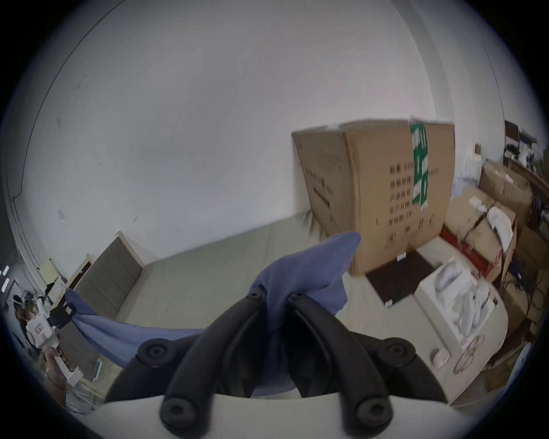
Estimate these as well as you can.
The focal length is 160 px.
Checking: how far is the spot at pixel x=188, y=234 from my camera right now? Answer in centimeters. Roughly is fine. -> about 107 cm
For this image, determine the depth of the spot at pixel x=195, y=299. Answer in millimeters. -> about 666 mm
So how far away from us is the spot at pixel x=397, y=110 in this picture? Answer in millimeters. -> about 767 mm
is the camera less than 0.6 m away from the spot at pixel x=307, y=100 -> nope
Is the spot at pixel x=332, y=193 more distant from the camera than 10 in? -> yep
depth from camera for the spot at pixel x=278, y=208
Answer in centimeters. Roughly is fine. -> about 106 cm
